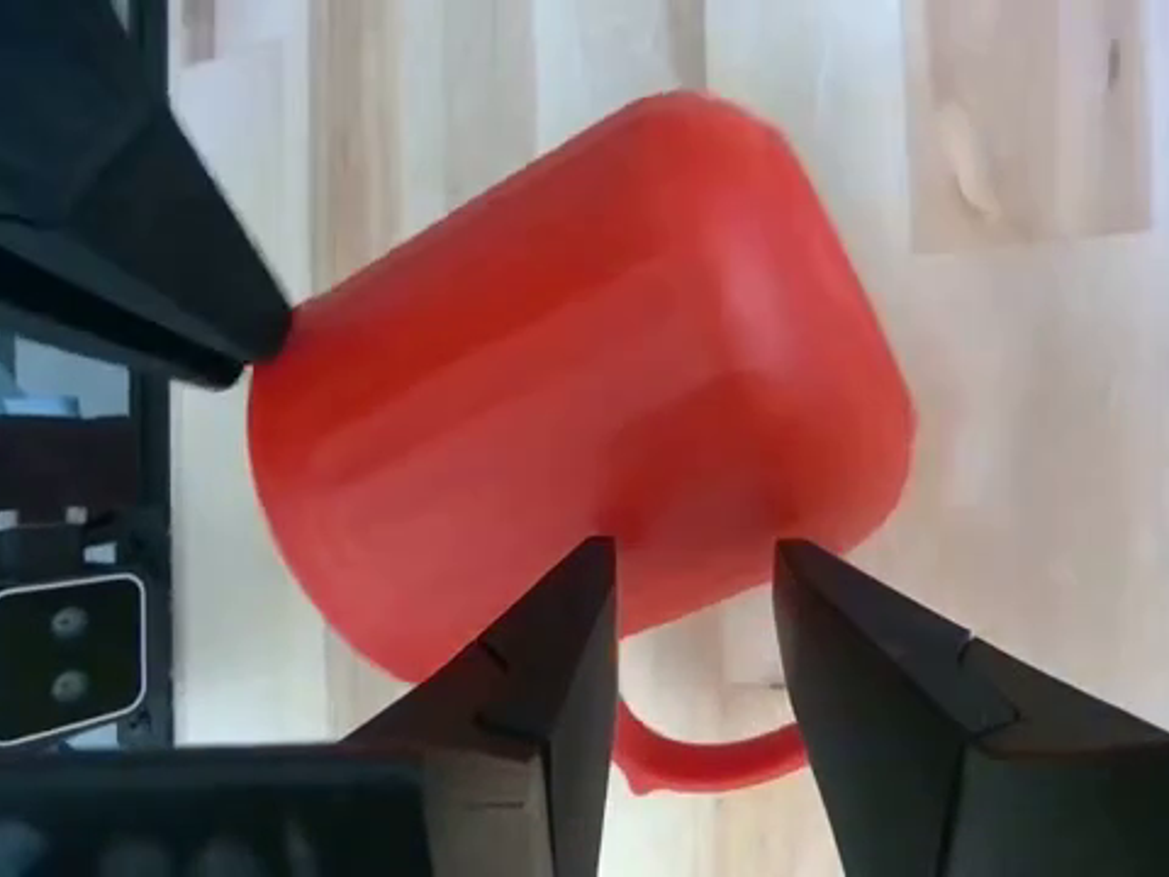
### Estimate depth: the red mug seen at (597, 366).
Roughly 10.3 centimeters from the viewpoint.

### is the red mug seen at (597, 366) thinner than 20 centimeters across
Yes

